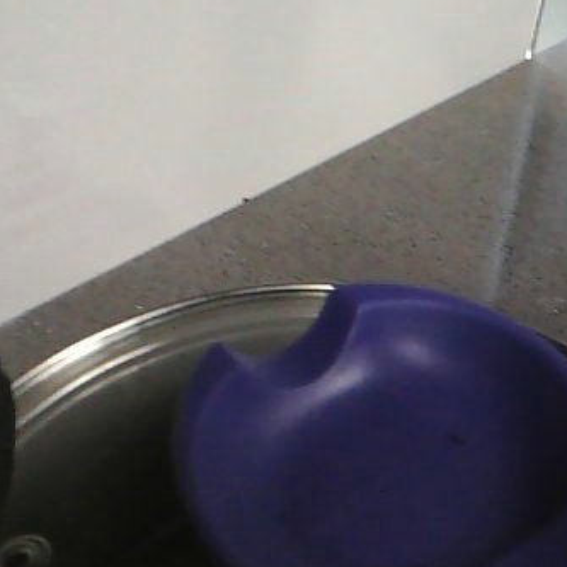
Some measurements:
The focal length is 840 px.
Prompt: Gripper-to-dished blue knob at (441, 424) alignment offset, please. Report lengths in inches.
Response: 0.6 inches right, 0.1 inches down

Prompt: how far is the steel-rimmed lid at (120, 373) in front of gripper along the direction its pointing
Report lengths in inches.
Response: 2.6 inches

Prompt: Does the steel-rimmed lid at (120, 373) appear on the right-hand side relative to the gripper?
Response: No

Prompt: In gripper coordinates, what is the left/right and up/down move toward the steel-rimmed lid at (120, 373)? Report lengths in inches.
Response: 1.9 inches left, 1.3 inches down

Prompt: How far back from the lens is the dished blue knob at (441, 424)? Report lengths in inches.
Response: 4.7 inches

